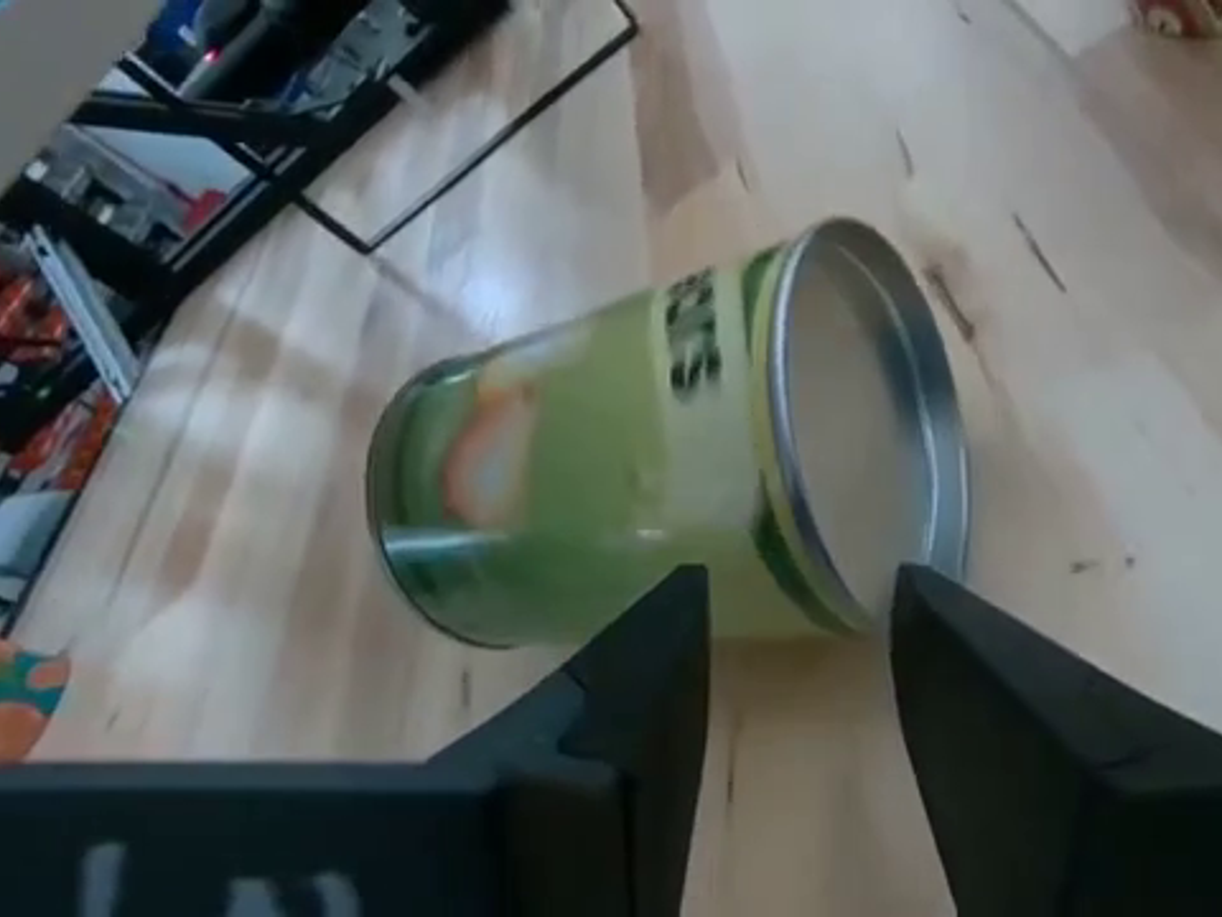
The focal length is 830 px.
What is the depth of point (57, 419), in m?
0.77
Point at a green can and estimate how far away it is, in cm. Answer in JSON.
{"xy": [637, 459], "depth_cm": 13.1}
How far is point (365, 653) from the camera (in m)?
0.26
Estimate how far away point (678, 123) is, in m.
0.33
